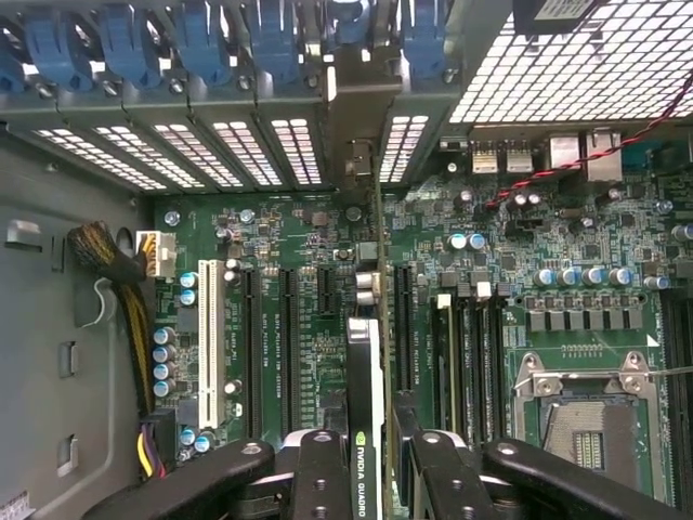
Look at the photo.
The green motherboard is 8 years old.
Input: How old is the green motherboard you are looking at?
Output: The green motherboard is 8 years old.
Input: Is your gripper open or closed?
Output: Nearly closed, around a card
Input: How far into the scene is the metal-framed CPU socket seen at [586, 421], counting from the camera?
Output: ~8.9 inches
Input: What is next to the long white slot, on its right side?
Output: A long black slot is next to the white slot on its right.
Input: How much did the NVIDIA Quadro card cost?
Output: I can't tell what the card cost from the photo.
